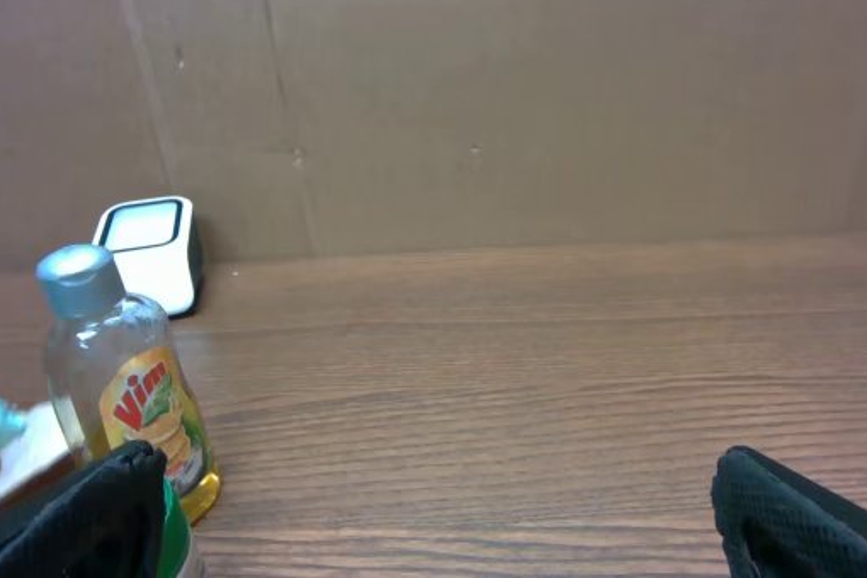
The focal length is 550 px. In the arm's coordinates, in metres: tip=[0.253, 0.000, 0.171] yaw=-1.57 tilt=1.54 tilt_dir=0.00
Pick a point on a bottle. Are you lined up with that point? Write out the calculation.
Bottle: pixel (126, 398)
Spot straight below the gripper: below the image
Gap right in the image: about -0.163 m
Gap up in the image: about 0.139 m
Image right, in the arm's axes = (cos(yaw), sin(yaw)) = (cos(-1.57), sin(-1.57)) = (0.001, -1.000)
Image up, in the arm's axes = (-sin(yaw), cos(yaw)) = (1.000, 0.001)
Move = gap right * image right + gap up * image up = -0.163 * (0.001, -1.000) + 0.139 * (1.000, 0.001) = (0.139, 0.163) m
Goal = tip + move = (0.253, 0.000) + (0.139, 0.163) = (0.392, 0.163) m
Length of the move = sqrt(0.139^2 + 0.163^2) = 0.214 m
Lined up (within 0.02 m)? 0.214 >= 0.02, so no
